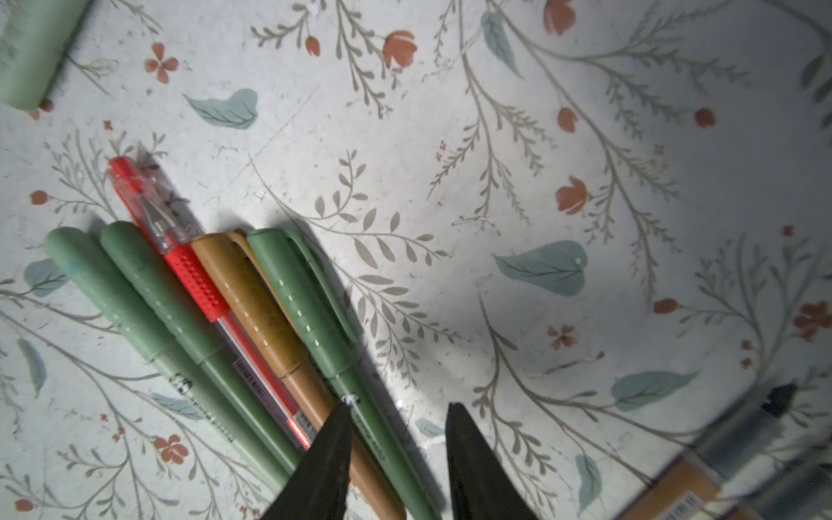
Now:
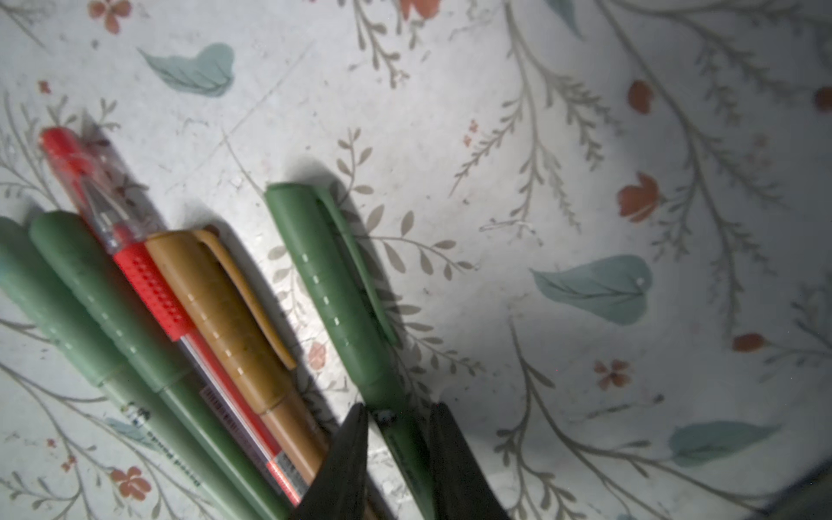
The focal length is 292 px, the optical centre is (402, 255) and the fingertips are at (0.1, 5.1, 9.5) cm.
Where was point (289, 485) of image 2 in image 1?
[305, 439]
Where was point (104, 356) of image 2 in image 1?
[156, 336]
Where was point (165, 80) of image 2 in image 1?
[204, 117]
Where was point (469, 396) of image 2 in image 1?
[450, 360]
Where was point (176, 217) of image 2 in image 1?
[211, 224]
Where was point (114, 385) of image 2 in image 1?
[164, 359]
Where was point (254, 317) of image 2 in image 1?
[276, 300]
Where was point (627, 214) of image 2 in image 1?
[564, 208]
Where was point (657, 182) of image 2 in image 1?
[584, 183]
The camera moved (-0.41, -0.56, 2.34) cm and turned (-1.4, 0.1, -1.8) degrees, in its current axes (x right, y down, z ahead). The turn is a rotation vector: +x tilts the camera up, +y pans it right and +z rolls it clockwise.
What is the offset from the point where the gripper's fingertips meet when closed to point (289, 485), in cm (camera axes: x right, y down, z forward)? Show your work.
In image 1: (305, 439)
Lens distortion: small
Without the rotation = (305, 439) rotated by (1.4, -0.1, 1.8) degrees = (300, 426)
Disparity in y = 426 - 485 = -59 px
Pixels from centre = 426 - 255 = 171 px
Depth = (focal length * move down - pixels from centre * move ahead) / disparity = (292 * (-0.56) - 171 * 2.34) / (-59) = (-163.52 - 400.14) / (-59) = -563.66 / (-59) = 9.6 cm
Right of the camera: about -3.7 cm
Down from the camera: about 7.1 cm
Offset = (right, down, depth) - fingertips = (-3.7, 7.1, 9.6) - (0.1, 5.1, 9.5) = (-3.8, 2.0, 0.1) cm
Between the fingers? no
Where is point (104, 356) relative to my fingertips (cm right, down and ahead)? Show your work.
In image 1: (156, 336)
Lens distortion: small
Without the rotation = (156, 336) rotated by (1.4, -0.1, 1.8) degrees = (154, 321)
Disparity in x = 154 - 104 = 50 px
Pixels from centre = 154 - 402 = -248 px
Depth = (focal length * move right - pixels from centre * move ahead) / disparity = (292 * (-0.41) - (-248) * 2.34) / 50 = (-119.72 - (-580.32)) / 50 = 460.6 / 50 = 9.2 cm
Right of the camera: about -9.4 cm
Down from the camera: about 3.0 cm
Offset = (right, down, depth) - fingertips = (-9.4, 3.0, 9.2) - (0.1, 5.1, 9.5) = (-9.5, -2.1, -0.3) cm
Between the fingers? no
